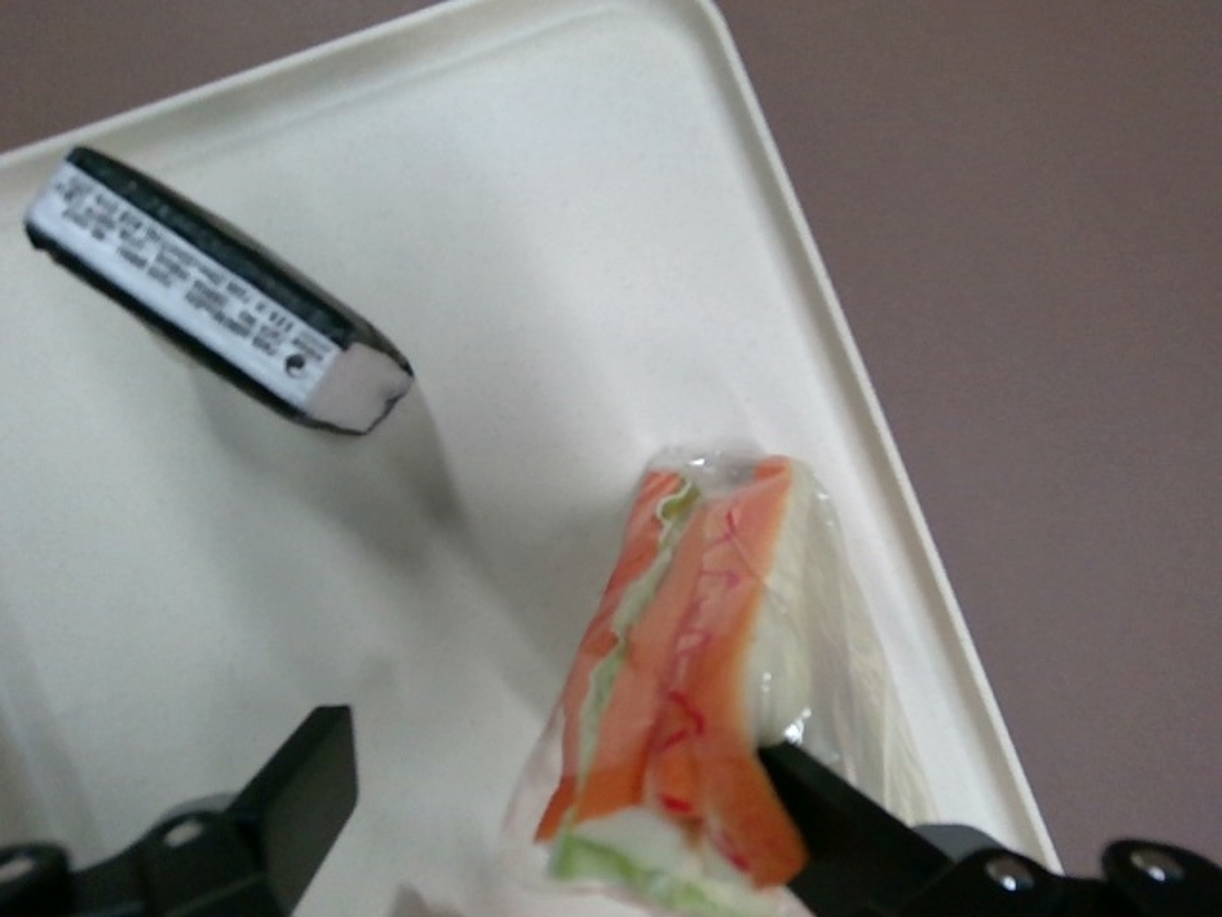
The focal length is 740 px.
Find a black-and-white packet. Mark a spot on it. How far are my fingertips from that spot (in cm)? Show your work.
Where the fingertips would meet: pixel (573, 712), depth ≈ 15.5 cm
Black-and-white packet: pixel (218, 285), depth ≈ 15.7 cm
Ahead = object depth − fingertip depth = 15.7 − 15.5 = 0.2 cm
Right of the fingertips ≈ -7.7 cm
Down from the fingertips ≈ -9.1 cm
Total distance = √(ahead² + right² + down²) = √(0.2² + (-7.7)² + (-9.1)²) = 11.9 cm
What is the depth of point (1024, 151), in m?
0.227
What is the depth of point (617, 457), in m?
0.215
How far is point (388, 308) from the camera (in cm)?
21.3
